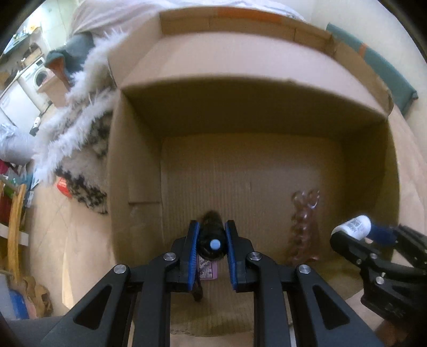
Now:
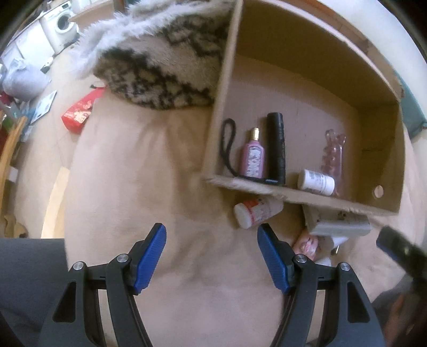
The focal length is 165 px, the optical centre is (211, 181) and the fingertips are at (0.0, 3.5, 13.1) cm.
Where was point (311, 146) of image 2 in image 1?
[273, 222]
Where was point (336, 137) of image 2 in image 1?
[307, 195]
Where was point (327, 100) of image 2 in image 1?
[290, 149]
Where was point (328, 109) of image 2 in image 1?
[293, 161]
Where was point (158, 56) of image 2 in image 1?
[91, 178]
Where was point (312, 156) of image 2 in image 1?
[277, 231]
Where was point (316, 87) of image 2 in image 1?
[273, 137]
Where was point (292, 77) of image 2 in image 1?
[239, 137]
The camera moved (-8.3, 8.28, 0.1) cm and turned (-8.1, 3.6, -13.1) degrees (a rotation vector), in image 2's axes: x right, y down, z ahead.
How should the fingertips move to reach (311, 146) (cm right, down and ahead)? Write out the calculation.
In image 1: (273, 222)
Lens distortion: too large to triangulate
Depth ≈ 19.2 cm
Right of the camera ≈ 13.5 cm
Down from the camera ≈ -4.7 cm
From the fingertips = (right, down, depth) - fingertips = (13.5, -4.7, 19.2) - (0.0, 3.5, 13.1) = (13.5, -8.2, 6.1) cm
Is that point where the fingertips would close? no
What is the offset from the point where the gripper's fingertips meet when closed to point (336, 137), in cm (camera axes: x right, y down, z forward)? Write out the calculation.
In image 1: (307, 195)
Lens distortion: too large to triangulate
Depth ≈ 19.3 cm
Right of the camera ≈ 19.0 cm
Down from the camera ≈ -6.7 cm
From the fingertips = (right, down, depth) - fingertips = (19.0, -6.7, 19.3) - (0.0, 3.5, 13.1) = (19.0, -10.2, 6.2) cm
Is that point where the fingertips would close? no
